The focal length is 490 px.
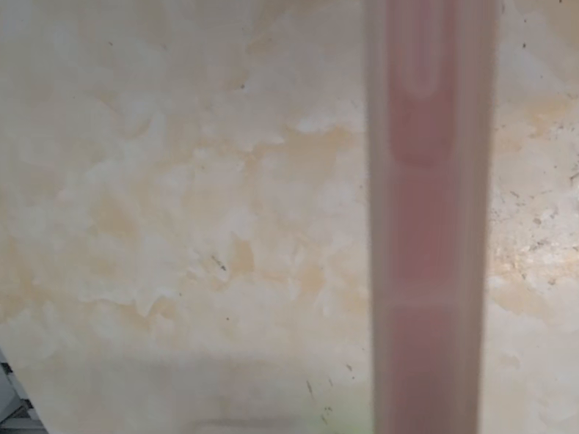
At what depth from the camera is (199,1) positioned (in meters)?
0.212

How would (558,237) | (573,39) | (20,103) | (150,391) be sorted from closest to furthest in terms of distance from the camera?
(573,39) → (558,237) → (20,103) → (150,391)

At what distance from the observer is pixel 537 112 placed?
16.4cm

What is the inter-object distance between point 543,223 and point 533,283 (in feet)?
0.082

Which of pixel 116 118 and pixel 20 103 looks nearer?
pixel 116 118

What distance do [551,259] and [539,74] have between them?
67 millimetres

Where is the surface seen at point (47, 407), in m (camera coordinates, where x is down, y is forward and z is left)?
(0.120, 0.363, 0.154)

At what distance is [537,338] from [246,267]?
139mm

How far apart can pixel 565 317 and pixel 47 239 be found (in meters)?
0.267

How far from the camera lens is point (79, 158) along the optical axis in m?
0.269

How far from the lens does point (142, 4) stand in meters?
0.224

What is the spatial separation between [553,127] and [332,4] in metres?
0.092

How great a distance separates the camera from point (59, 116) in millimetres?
264

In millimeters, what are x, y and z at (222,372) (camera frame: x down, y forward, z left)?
(82, 282, 34)

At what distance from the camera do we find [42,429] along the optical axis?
39.0cm

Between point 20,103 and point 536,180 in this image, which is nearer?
point 536,180

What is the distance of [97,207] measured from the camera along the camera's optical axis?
0.276 m

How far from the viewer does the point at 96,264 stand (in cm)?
29.2

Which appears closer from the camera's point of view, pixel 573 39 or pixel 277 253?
pixel 573 39

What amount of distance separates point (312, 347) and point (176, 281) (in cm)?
7.8

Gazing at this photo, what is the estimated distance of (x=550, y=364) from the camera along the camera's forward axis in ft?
0.629

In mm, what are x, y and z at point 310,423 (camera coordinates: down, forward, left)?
(106, 266, -13)

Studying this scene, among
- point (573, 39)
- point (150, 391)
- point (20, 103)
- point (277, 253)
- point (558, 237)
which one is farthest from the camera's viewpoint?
point (150, 391)
